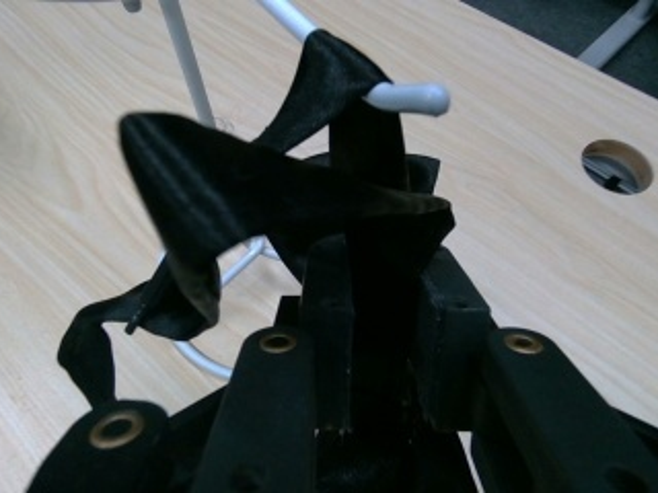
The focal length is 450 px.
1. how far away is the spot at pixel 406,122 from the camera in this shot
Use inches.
13.2 inches
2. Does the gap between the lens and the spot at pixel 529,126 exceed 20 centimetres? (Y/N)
Y
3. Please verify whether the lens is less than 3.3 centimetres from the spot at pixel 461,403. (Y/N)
N
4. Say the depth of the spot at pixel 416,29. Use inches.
15.1 inches
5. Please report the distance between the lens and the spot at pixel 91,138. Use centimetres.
32.7 centimetres
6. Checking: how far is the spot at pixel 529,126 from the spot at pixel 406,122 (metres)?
0.093 metres
